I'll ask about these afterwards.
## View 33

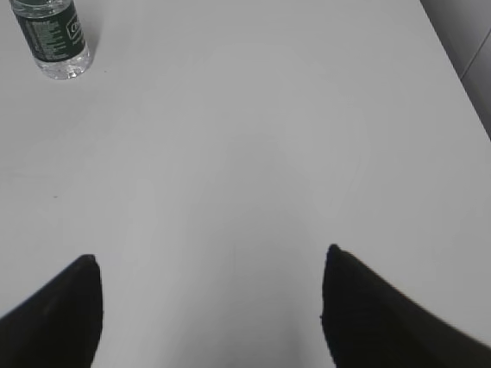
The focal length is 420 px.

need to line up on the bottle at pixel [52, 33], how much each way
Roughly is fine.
left by 16 cm; up by 4 cm
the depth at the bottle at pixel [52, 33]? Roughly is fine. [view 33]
43 cm
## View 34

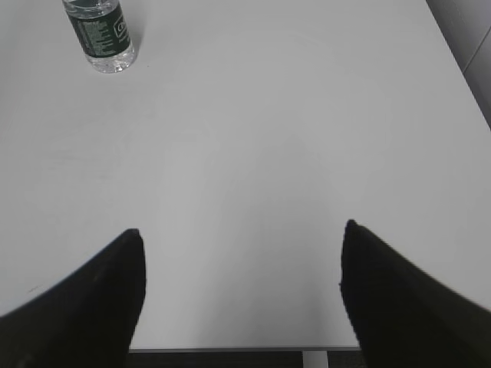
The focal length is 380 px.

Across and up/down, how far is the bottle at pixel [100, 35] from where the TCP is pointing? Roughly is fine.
left by 16 cm; up by 3 cm
